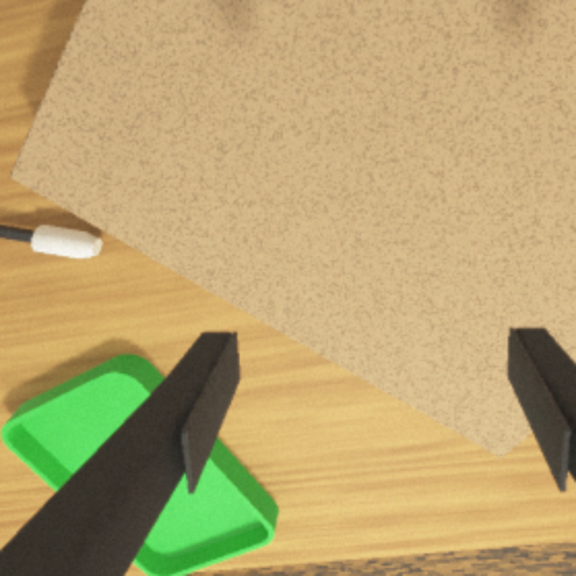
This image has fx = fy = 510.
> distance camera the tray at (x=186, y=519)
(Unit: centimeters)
36.4 centimeters
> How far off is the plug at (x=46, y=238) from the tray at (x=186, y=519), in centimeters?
20.3 centimeters
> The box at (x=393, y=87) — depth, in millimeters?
166 millimeters
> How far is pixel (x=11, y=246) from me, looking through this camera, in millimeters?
274 millimeters
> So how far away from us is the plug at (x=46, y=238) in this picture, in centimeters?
25.4 centimeters
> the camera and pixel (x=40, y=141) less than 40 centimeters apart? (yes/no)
Yes
